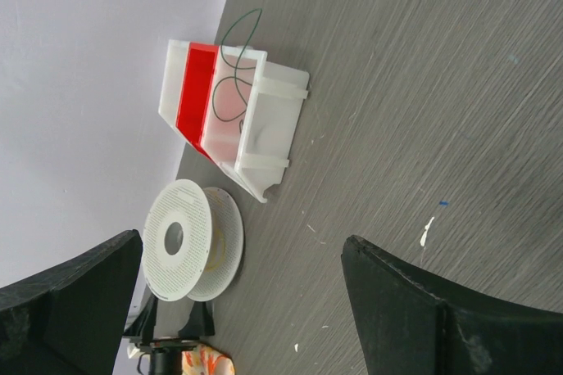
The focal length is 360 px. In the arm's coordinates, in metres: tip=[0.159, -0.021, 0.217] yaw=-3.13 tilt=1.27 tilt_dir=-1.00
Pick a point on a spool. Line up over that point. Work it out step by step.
Spool: at (194, 231)
Going straight down, the gripper lands at: (494, 234)
Gap right in the picture ≈ -0.391 m
Gap up in the picture ≈ 0.000 m
Picture right, in the arm's axes = (cos(yaw), sin(yaw)) = (cos(-3.13), sin(-3.13)) = (-1.000, -0.012)
Picture up, in the arm's axes = (-sin(yaw), cos(yaw)) = (0.012, -1.000)
Move = gap right × picture right + gap up × picture up = -0.391 × (-1.000, -0.012) + 0.000 × (0.012, -1.000) = (0.391, 0.005) m
Goal = tip + move = (0.159, -0.021) + (0.391, 0.005) = (0.550, -0.016) m
Distance to move = √(0.391² + 0.005²) = 0.391 m
Lined up before moving (within 0.02 m)? 0.391 ≥ 0.02, so no
